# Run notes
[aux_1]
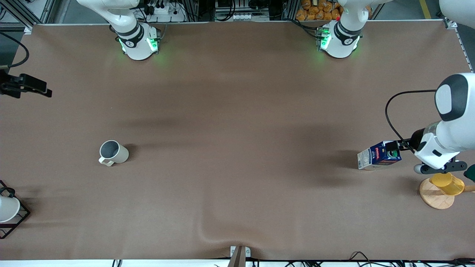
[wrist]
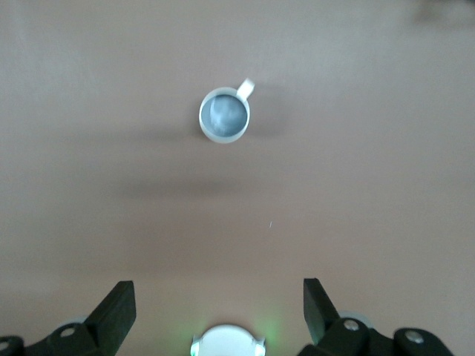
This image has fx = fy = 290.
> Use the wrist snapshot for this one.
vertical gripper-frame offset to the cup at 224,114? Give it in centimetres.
13.8 cm up
